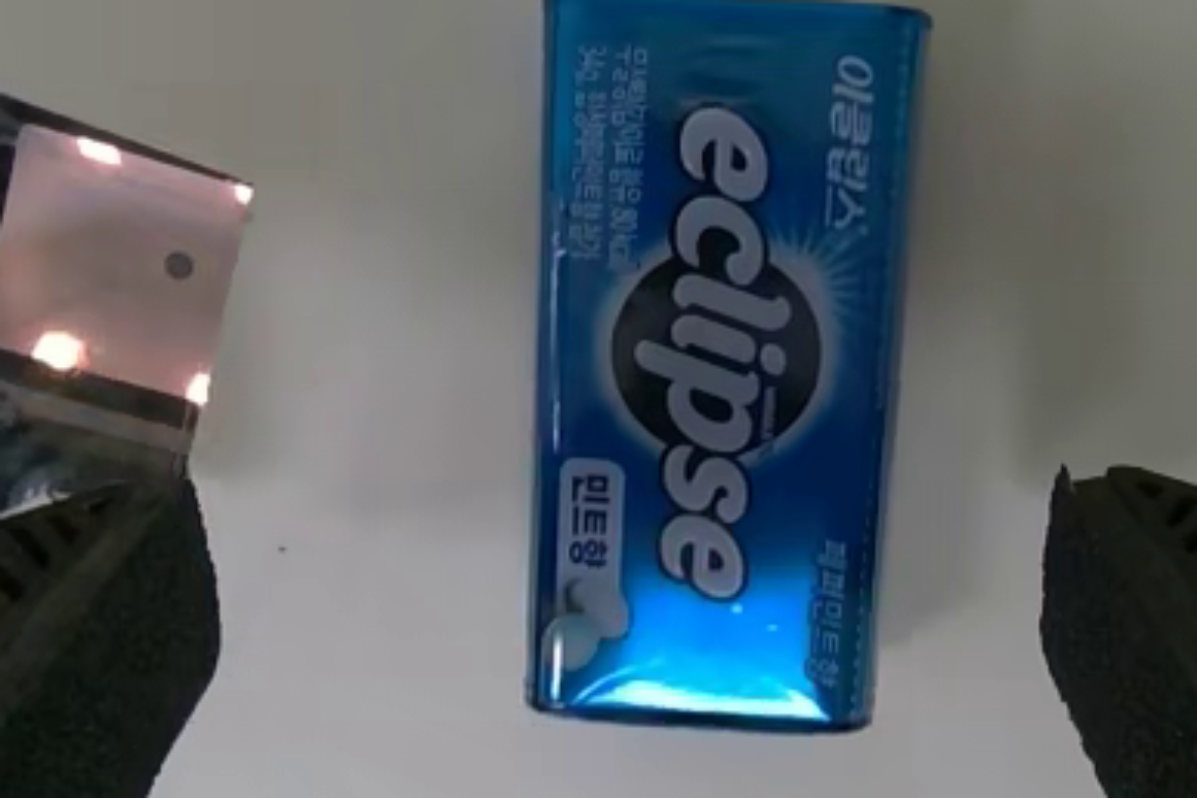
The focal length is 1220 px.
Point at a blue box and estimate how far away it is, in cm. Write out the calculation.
Position in the image: (725, 134)
Edges: (540, 351), (895, 369)
Size in the image = sqrt((895 - 540)^2 + (369 - 351)^2) = 355 px
True size ≈ 3.7 cm
Distance = focal length * true size / size in the image = 1220 * 3.7 / 355 = 12.7 cm
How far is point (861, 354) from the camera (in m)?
0.12
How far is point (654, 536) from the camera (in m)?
0.13
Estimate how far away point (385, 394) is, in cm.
15.2
